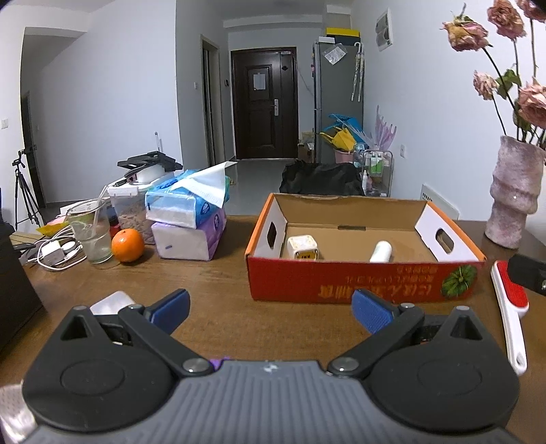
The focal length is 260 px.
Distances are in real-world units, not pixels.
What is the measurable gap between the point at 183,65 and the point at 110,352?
302.2cm

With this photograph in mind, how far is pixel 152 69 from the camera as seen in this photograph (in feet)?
6.883

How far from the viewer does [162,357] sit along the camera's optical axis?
2.44 inches

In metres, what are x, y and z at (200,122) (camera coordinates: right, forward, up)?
(-0.925, 3.028, 1.363)

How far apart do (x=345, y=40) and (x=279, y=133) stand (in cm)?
228.6

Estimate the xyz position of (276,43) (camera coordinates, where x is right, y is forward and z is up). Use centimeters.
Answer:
(9.0, 362.4, 322.5)

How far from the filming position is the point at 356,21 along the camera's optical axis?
2.271 meters

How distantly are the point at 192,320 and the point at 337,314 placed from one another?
0.596 feet

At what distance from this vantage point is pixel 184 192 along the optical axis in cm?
37.7

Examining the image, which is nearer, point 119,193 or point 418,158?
point 119,193

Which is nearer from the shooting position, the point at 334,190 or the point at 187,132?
the point at 334,190

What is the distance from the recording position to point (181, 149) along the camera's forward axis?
2508 millimetres

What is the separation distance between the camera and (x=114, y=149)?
249.9 centimetres

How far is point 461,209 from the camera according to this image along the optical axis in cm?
93.4

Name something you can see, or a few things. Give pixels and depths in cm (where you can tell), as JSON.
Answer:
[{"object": "white cylinder", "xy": [381, 252], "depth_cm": 37.1}, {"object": "glass", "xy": [90, 232]}, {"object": "open red cardboard box", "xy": [341, 279], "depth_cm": 29.2}, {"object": "white cube charger", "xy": [302, 248], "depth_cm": 38.3}]

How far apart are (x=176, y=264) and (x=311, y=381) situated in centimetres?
39.6

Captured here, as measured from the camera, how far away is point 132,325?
2.95 inches

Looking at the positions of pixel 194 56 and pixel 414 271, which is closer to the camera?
pixel 414 271
